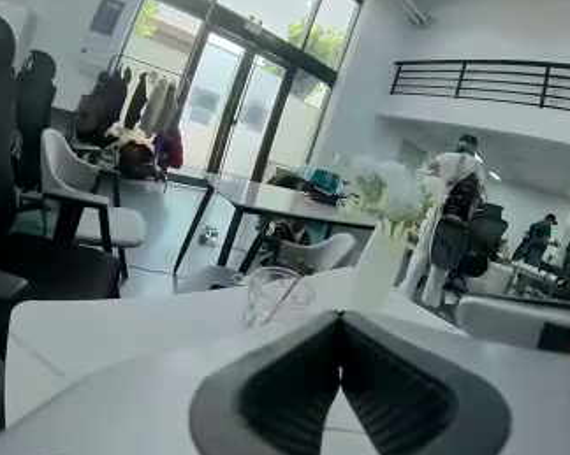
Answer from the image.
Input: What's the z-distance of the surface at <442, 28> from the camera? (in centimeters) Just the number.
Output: 373.4
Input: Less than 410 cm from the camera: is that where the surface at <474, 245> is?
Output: Yes
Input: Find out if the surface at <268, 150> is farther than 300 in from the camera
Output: No
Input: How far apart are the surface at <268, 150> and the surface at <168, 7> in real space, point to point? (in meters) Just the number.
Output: 2.664
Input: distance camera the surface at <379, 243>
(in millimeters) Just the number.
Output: 444
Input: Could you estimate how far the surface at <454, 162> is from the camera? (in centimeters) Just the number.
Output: 190.4
